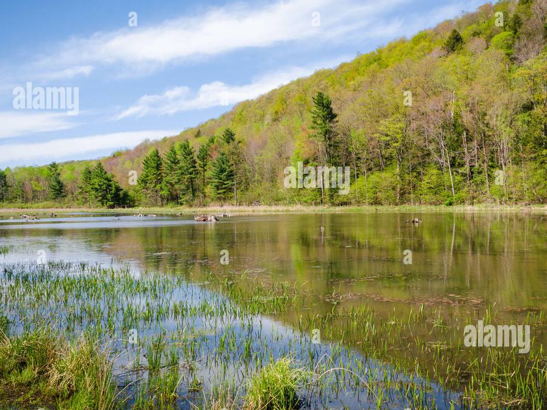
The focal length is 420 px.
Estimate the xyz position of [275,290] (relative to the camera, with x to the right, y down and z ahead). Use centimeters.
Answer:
(10, 239, 1172)

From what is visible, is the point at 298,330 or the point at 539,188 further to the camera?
the point at 539,188

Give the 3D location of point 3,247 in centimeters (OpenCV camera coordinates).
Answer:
(-1411, 225, 2378)

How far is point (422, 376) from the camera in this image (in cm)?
575

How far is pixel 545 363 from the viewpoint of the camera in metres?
5.92

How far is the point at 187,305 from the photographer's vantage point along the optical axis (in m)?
10.4

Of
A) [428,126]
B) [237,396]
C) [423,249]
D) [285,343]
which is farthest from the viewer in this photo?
[428,126]

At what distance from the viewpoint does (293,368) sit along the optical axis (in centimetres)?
602

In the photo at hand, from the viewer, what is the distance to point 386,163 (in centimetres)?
6626

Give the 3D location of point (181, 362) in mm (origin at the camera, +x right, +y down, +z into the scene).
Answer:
(-1449, 2514, 6871)

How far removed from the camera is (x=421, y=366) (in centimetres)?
612

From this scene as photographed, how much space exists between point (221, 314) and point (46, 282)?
276 inches

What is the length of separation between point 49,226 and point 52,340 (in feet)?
135

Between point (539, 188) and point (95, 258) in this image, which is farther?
point (539, 188)

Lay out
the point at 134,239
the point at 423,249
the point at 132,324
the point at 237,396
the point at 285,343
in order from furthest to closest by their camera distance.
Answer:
the point at 134,239 → the point at 423,249 → the point at 132,324 → the point at 285,343 → the point at 237,396

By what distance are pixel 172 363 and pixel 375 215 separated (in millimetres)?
43172

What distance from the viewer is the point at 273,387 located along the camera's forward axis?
505cm

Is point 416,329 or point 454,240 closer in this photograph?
point 416,329

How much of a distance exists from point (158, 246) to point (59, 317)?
14.3 m

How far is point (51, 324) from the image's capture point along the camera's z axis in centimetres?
863

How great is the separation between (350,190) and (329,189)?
3.58 m

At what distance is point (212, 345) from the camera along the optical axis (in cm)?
759

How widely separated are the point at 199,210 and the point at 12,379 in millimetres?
72774
